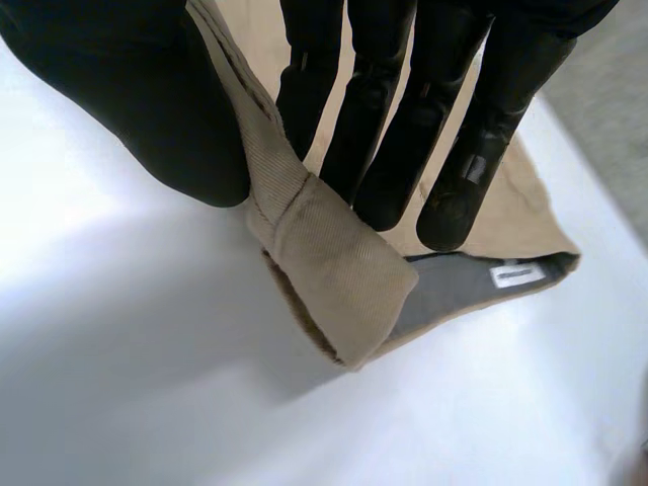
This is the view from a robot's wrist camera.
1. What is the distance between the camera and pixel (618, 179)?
574 millimeters.
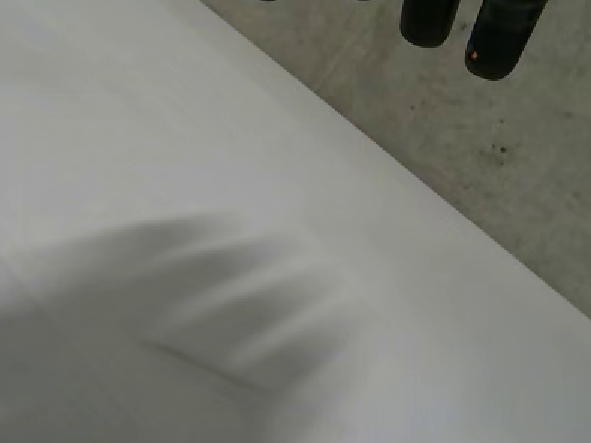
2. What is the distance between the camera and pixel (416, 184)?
627 millimeters.
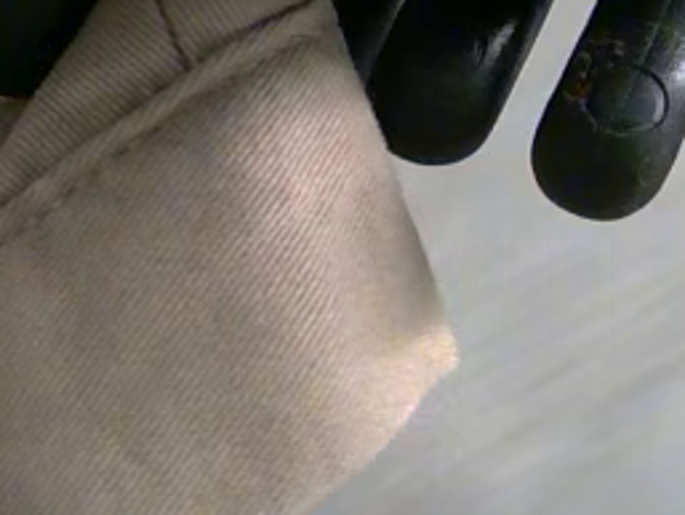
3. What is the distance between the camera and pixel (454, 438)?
588 millimeters.
